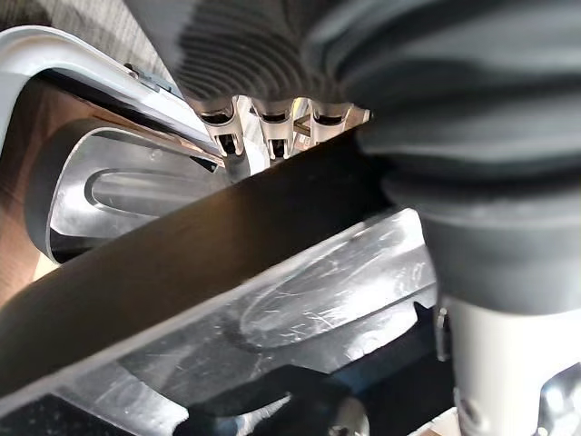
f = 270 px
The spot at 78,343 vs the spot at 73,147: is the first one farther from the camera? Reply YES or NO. NO
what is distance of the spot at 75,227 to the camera Estimated at 0.280 metres.
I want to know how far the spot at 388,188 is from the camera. Close to 0.066 metres.
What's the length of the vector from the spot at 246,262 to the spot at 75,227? Looks like 0.302 metres.
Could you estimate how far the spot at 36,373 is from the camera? About 0.059 metres from the camera.
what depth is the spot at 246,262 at 0.067 metres.
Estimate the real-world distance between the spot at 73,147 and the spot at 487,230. Estimated: 0.296 metres.
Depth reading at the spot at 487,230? 0.050 metres or so.
